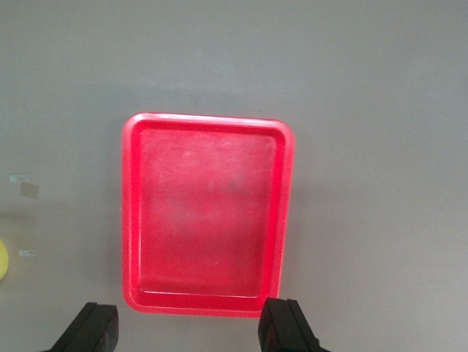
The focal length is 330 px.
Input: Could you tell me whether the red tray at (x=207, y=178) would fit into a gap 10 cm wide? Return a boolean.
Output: False
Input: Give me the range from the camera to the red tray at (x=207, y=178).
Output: 0.541 m.
